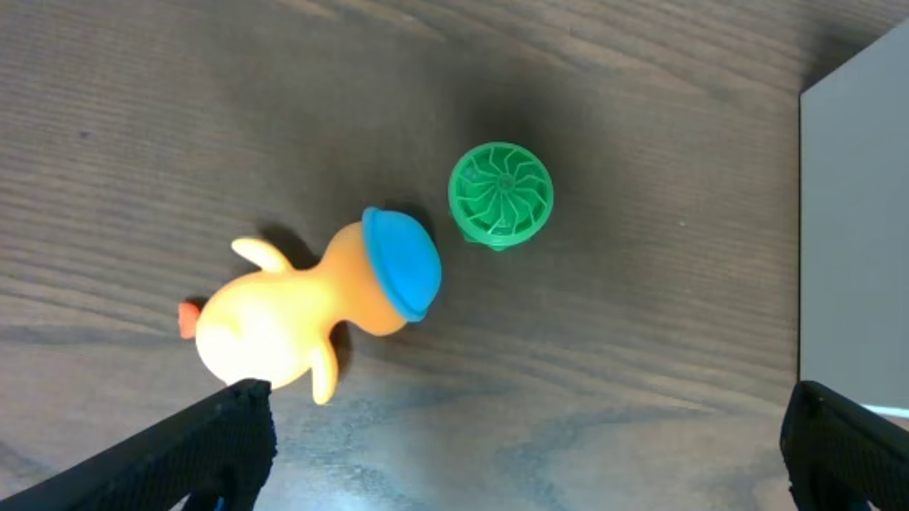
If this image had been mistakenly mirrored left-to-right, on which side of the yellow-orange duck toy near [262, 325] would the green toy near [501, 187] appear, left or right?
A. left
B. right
A. left
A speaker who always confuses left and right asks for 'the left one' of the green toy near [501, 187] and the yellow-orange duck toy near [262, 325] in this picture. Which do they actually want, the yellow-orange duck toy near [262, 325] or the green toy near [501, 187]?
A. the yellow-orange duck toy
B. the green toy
B. the green toy
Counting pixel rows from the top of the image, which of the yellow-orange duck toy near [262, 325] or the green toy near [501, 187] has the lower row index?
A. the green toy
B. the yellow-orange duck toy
A. the green toy
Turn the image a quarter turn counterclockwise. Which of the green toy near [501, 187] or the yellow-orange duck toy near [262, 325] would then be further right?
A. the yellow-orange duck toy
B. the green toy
A. the yellow-orange duck toy
